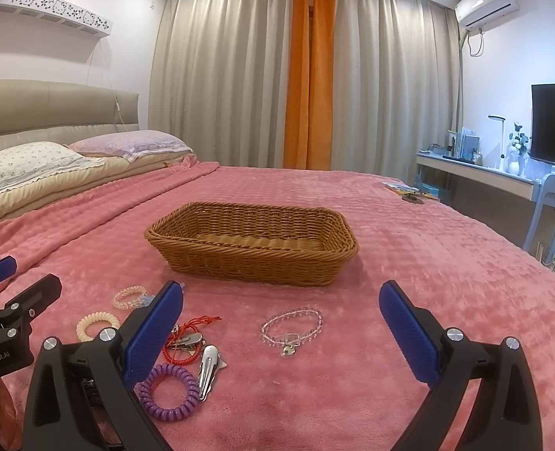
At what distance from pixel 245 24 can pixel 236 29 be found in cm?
11.8

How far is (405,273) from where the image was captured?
0.338m

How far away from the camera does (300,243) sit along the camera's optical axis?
419 millimetres

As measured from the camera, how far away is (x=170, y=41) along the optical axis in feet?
5.680

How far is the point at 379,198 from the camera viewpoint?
32.31 inches

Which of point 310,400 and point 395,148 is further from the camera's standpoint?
point 395,148

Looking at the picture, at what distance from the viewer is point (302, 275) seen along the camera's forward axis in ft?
0.977

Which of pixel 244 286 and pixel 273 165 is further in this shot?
pixel 273 165

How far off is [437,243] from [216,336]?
1.564 feet

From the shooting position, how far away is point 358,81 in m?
1.803

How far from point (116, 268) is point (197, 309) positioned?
171 millimetres

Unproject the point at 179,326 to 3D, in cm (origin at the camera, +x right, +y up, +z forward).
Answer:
(-10.2, -10.5, 22.1)

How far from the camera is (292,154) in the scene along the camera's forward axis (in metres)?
2.064

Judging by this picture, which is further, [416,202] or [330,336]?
[416,202]

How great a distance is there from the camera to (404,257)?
389 millimetres

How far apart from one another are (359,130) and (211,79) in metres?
1.436

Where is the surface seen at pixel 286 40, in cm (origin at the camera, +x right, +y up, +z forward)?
(6.6, 166.0, 169.1)

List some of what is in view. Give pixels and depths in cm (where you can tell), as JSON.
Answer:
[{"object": "cream spiral hair tie", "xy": [95, 325]}, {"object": "purple spiral tie", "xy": [166, 392]}, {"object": "brown wicker basket", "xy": [254, 254], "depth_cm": 27.3}, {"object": "clear bead bracelet", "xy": [129, 297]}, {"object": "clear charm bracelet", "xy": [292, 325]}, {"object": "desk", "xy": [476, 173], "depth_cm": 111.4}]
